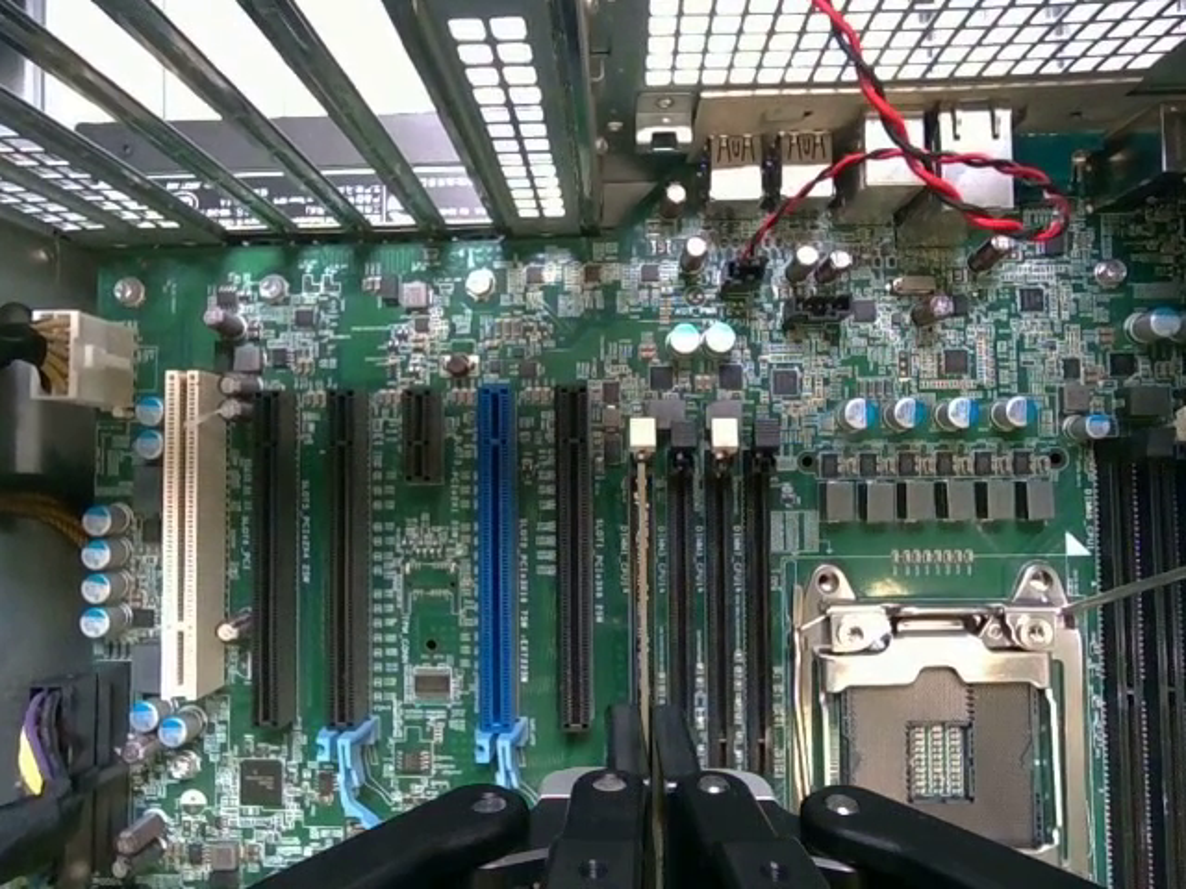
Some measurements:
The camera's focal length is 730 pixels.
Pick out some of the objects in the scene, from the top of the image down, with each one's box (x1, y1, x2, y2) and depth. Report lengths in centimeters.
- cylindrical capacitor: [967, 235, 1016, 274], 18.9 cm
- cylindrical capacitor: [680, 235, 710, 274], 19.1 cm
- cylindrical capacitor: [784, 244, 819, 285], 19.0 cm
- cylindrical capacitor: [814, 250, 852, 285], 18.9 cm
- cylindrical capacitor: [202, 306, 246, 341], 19.9 cm
- cylindrical capacitor: [1125, 307, 1184, 344], 19.0 cm
- white PCI slot: [159, 370, 226, 700], 18.9 cm
- black expansion slot: [554, 383, 595, 732], 19.7 cm
- black expansion slot: [250, 391, 300, 728], 20.0 cm
- black expansion slot: [326, 391, 371, 726], 20.0 cm
- cylindrical capacitor: [934, 396, 978, 432], 19.0 cm
- cylindrical capacitor: [990, 396, 1038, 432], 18.9 cm
- cylindrical capacitor: [884, 396, 927, 432], 19.0 cm
- cylindrical capacitor: [836, 398, 877, 433], 19.1 cm
- cylindrical capacitor: [1062, 415, 1116, 443], 19.1 cm
- cylindrical capacitor: [82, 502, 133, 537], 19.7 cm
- cylindrical capacitor: [82, 537, 132, 572], 19.6 cm
- cylindrical capacitor: [80, 570, 135, 606], 19.7 cm
- cylindrical capacitor: [80, 604, 133, 639], 19.6 cm
- cylindrical capacitor: [158, 706, 208, 748], 19.6 cm

